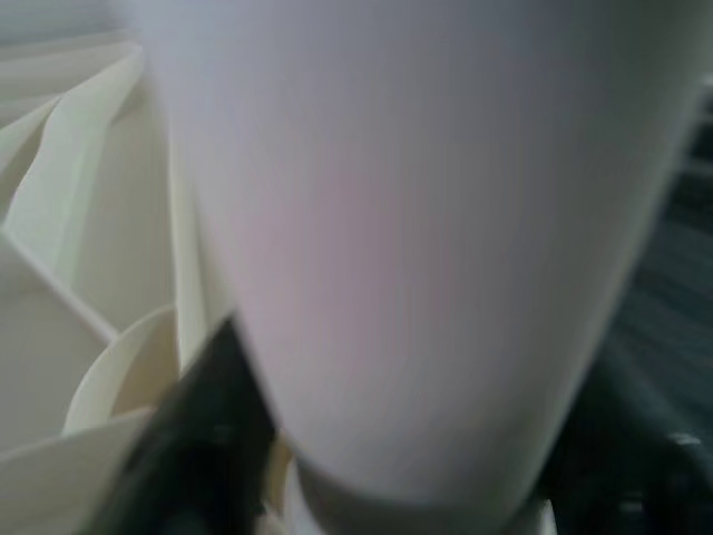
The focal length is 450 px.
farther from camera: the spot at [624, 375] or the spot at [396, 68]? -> the spot at [624, 375]
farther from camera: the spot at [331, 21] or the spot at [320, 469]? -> the spot at [320, 469]
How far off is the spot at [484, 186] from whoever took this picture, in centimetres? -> 4.5 cm
